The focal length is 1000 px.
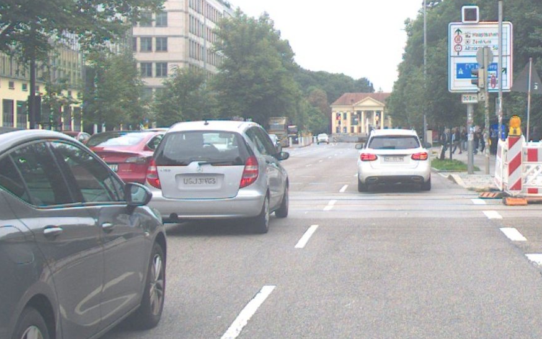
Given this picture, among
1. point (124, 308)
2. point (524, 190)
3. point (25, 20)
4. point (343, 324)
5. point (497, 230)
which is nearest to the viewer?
point (124, 308)

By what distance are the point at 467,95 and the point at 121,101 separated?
1193 inches

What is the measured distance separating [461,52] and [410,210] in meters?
18.8

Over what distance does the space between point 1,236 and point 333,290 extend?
5.21m

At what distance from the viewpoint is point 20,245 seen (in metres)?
4.95

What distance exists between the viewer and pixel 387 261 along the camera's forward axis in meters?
11.6

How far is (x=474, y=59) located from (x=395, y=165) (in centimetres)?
1407

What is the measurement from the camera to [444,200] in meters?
20.8

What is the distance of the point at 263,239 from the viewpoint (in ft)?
46.3

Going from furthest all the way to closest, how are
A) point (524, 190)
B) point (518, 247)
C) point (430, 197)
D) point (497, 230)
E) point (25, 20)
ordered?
point (25, 20) > point (430, 197) > point (524, 190) > point (497, 230) > point (518, 247)

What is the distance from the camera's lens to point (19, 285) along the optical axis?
470 cm

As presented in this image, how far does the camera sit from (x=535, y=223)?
607 inches

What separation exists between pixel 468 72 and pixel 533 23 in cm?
877

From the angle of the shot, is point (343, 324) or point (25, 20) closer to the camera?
point (343, 324)

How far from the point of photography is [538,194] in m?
19.4

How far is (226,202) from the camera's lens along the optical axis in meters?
13.8

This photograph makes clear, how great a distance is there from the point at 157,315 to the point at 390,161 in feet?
52.1

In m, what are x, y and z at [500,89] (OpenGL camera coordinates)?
(8.32, 2.77, -35.68)

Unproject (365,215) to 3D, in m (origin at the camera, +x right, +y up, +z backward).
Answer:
(1.67, -0.77, -17.71)

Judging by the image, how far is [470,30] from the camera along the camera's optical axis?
35.8 metres

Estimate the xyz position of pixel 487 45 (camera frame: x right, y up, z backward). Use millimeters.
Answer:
(7861, 4286, -35724)

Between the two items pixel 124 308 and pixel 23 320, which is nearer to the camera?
pixel 23 320
